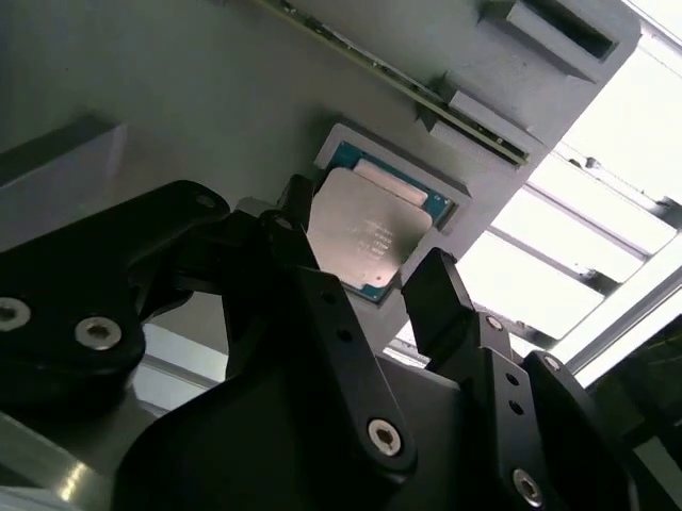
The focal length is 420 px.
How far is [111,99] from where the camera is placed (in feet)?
0.50

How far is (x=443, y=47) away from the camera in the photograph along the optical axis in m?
0.14

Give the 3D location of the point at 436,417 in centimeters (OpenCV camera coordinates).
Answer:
(1.8, 3.1, 8.0)

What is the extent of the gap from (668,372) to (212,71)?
1.62 meters

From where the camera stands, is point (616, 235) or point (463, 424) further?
point (616, 235)

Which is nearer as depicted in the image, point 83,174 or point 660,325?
point 83,174

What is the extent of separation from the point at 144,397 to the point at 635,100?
278 mm

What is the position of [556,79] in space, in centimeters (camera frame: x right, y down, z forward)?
(7.3, -5.9, 14.1)

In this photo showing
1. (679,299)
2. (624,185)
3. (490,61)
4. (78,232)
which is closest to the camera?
(78,232)

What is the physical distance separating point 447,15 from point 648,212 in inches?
4.65

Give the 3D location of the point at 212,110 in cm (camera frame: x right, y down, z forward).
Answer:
(-4.6, -5.2, 15.2)

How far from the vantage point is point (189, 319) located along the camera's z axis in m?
0.20

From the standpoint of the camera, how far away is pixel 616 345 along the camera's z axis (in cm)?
20.8

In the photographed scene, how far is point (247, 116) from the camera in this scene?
0.15 meters

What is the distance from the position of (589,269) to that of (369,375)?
0.16 metres

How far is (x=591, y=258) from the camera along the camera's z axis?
185 mm

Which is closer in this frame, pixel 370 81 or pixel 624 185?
pixel 370 81

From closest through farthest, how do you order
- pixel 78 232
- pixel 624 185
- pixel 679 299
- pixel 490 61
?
pixel 78 232
pixel 490 61
pixel 624 185
pixel 679 299

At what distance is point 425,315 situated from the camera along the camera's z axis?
136 mm

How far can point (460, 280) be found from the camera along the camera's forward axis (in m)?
0.14

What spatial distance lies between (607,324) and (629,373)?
132.0cm

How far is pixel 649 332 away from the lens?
203 mm

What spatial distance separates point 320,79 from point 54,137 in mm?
88
